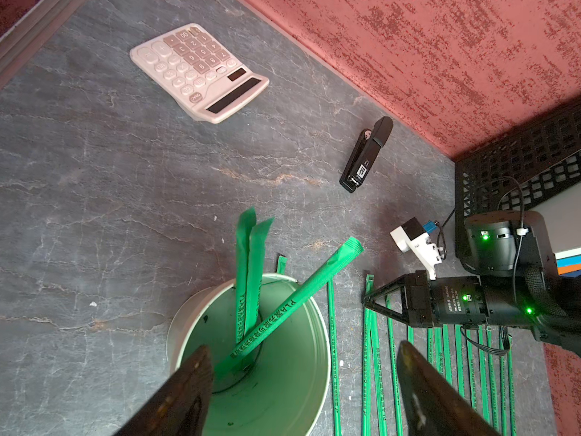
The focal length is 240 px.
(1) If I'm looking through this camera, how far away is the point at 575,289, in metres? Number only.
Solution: 0.230
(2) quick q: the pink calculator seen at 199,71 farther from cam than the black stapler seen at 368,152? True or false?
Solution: false
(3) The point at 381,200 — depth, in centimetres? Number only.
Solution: 47.1
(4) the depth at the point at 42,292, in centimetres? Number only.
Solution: 23.9
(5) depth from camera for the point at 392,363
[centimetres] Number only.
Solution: 38.3
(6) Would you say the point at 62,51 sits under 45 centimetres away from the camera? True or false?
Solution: true
